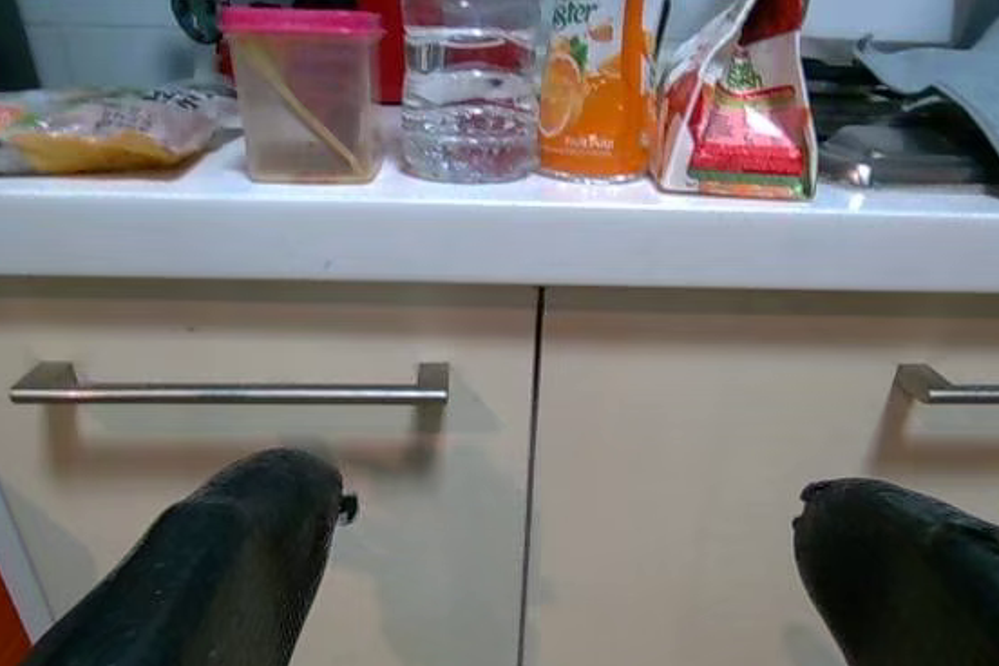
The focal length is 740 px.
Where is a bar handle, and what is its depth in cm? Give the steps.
Position in the image: (230, 393)
Edges: (13, 385), (447, 385)
Size in pixels = 447 - 13 = 434 px
Physical size ≈ 19.7 cm
Distance from the camera = focal length · physical size / size in pixels = 740 · 19.7 / 434 = 33.6 cm
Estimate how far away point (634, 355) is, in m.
0.35
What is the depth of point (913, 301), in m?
0.33
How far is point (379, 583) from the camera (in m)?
0.42
